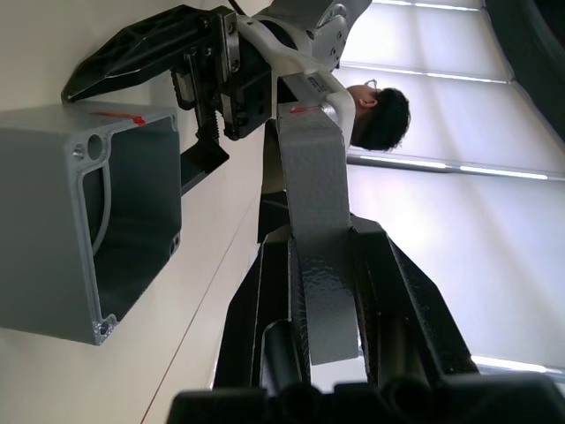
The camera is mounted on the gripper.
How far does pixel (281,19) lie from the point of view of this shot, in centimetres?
23.3 centimetres
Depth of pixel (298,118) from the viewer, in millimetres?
101 millimetres
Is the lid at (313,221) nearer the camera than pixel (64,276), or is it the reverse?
The lid at (313,221)
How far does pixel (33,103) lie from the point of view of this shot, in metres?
0.140 metres
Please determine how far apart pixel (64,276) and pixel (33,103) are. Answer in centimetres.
7.7 centimetres
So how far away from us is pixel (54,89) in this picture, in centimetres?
14.8 centimetres
